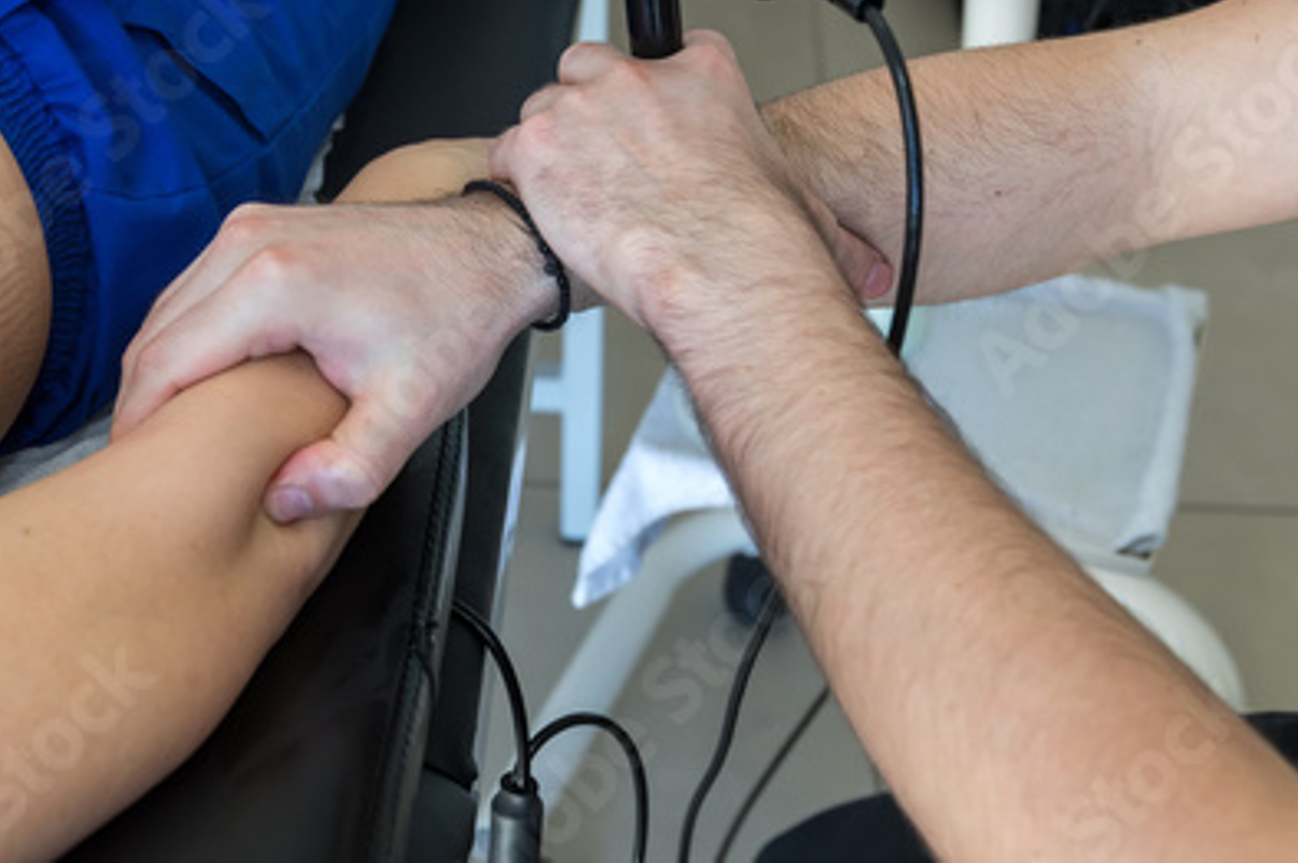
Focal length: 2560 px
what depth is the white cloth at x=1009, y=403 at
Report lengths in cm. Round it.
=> About 147 cm.
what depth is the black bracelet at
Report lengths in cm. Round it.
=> About 98 cm.
